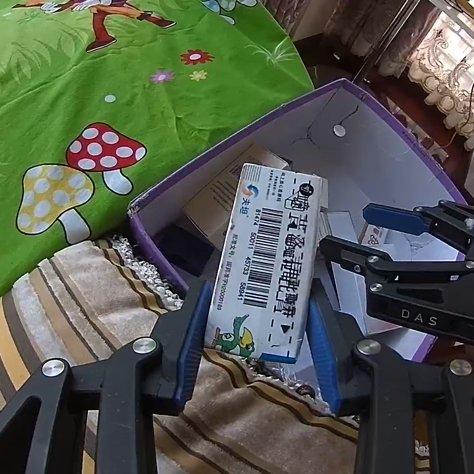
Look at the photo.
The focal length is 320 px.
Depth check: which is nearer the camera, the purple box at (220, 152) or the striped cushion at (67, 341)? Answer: The closer one is the striped cushion.
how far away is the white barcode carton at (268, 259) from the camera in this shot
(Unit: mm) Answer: Looks like 107 millimetres.
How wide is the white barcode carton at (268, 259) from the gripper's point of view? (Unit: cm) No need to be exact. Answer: Close to 3 centimetres.
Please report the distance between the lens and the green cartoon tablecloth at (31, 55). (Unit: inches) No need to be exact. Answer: 10 inches or so.
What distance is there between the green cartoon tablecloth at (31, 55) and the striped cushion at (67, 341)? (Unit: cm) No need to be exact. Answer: Just about 30 centimetres.
